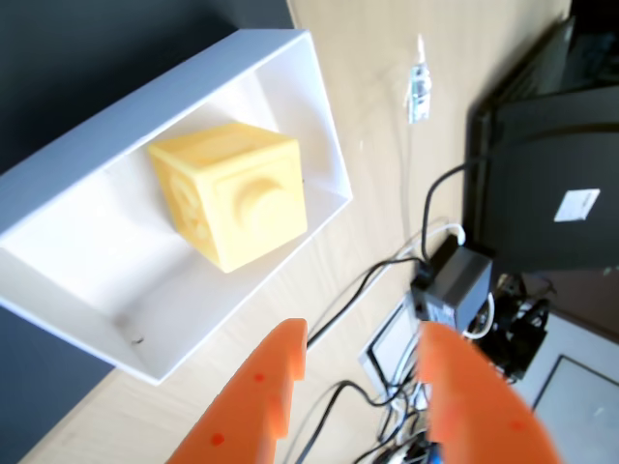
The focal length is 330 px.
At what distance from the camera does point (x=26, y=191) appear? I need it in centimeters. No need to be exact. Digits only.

13

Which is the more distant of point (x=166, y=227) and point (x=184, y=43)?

point (x=166, y=227)

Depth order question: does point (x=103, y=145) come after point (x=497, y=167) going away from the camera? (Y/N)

N

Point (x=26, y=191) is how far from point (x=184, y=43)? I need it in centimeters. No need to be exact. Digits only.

11

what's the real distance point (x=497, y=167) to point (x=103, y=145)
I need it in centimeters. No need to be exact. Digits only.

48

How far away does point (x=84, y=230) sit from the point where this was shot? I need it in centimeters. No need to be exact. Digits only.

18

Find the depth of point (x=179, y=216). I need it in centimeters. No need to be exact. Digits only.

19

